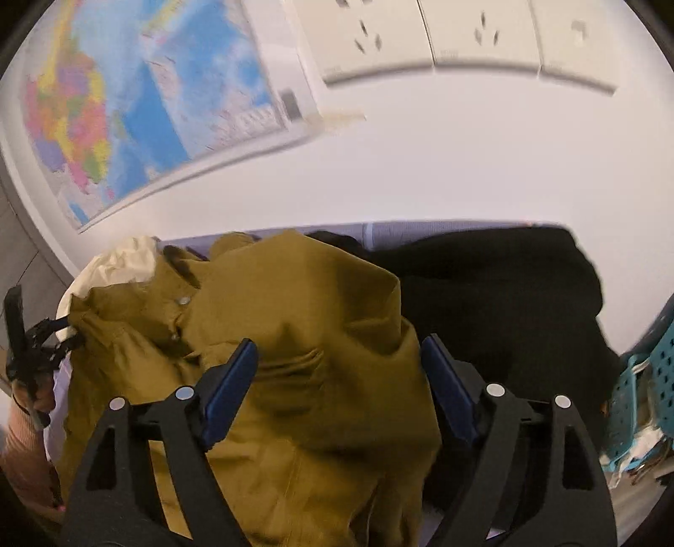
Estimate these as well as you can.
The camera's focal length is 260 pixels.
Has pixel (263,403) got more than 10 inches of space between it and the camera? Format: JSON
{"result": false}
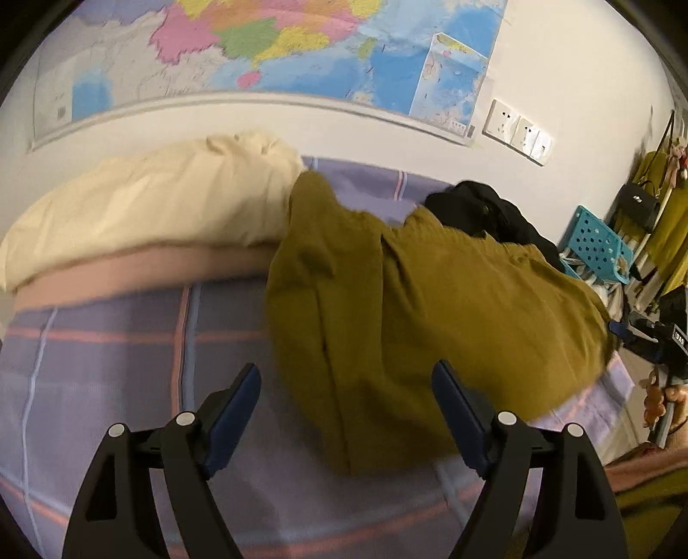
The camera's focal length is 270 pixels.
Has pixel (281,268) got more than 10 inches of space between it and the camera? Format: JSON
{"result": false}
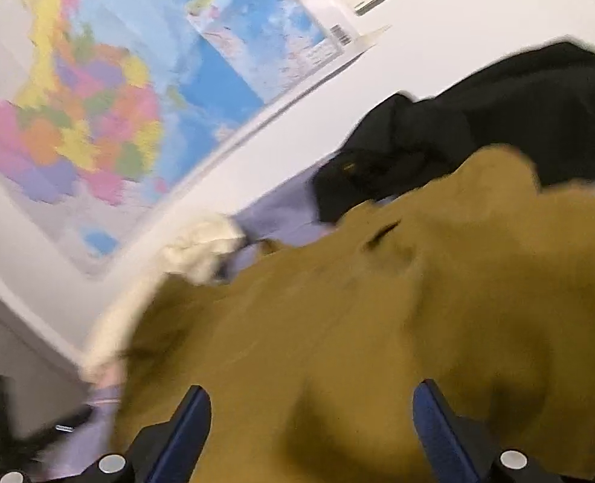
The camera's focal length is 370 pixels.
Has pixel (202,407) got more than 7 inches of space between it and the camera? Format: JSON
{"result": false}
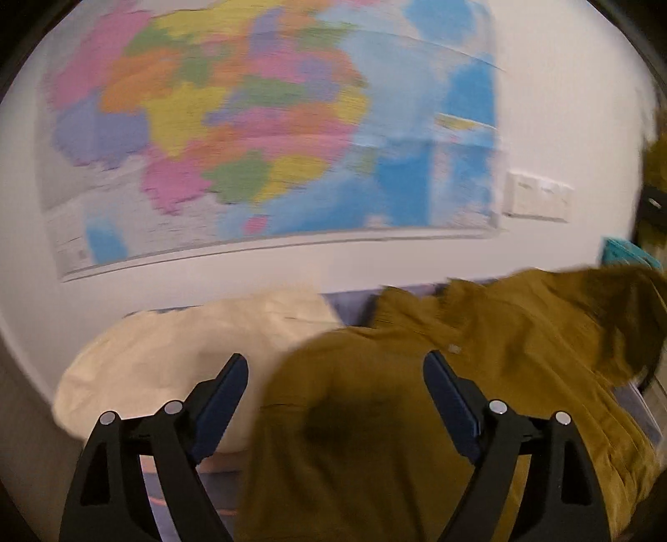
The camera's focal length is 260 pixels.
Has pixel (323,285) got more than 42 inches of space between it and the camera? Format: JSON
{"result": false}
